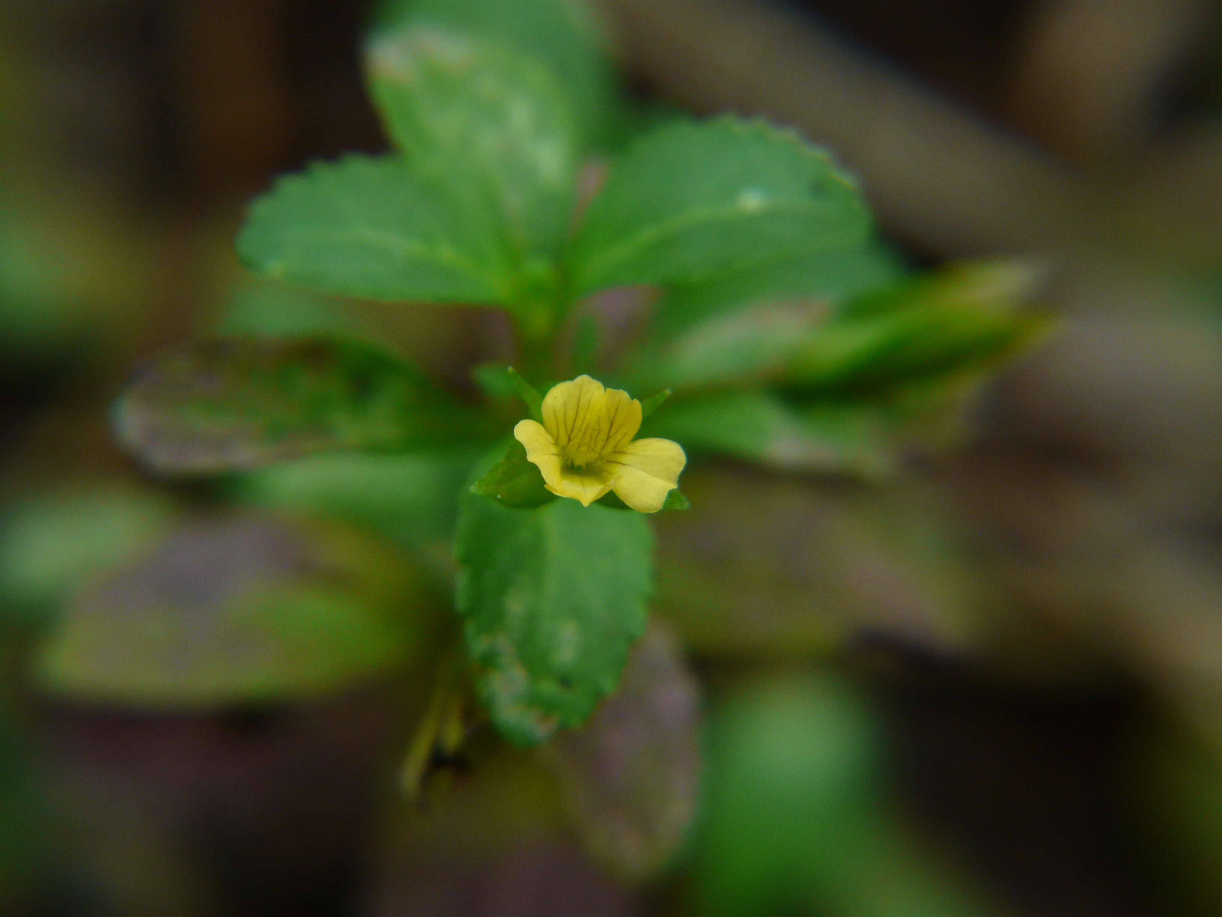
Input: What is the distance between the camera and the yellow corolla tube? Measure in cm.
Output: 6.6
Input: Can you tell how far the green leaf at (241, 617) is from the camera? Measure in cm.
Output: 8.5
Input: Which sits in front relative to the camera, pixel (267, 771) or pixel (239, 686)?
Output: pixel (239, 686)
Input: Does the gap between the lens and the flower petal at (647, 472) exceed 10 centimeters?
Output: no
Input: Pixel (239, 686) is how far from the yellow corolla tube at (599, 448)? Measure in cm.
Output: 2.9
Input: Please report the distance between the lens and pixel (721, 220). Measure in cm.
Output: 7.1
